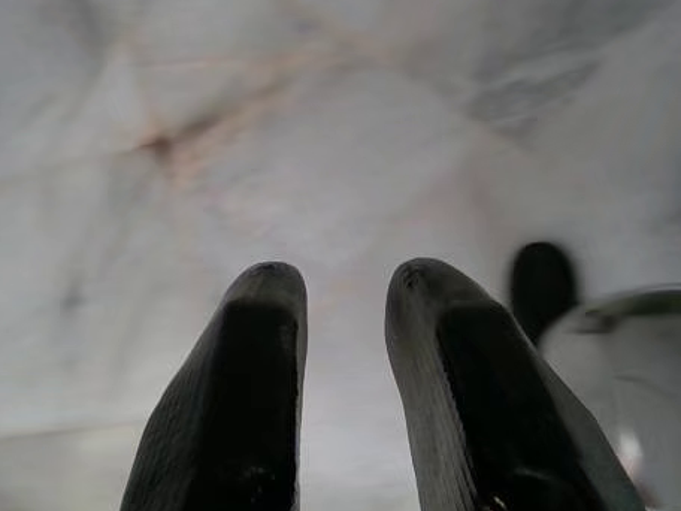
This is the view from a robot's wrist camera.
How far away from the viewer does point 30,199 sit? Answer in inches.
That's 30.8in.
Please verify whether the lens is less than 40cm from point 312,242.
no
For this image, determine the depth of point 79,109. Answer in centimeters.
It's 77.6cm away.
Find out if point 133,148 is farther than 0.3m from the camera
yes
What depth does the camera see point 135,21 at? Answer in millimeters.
Close to 770mm.
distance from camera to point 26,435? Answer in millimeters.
Approximately 781mm.
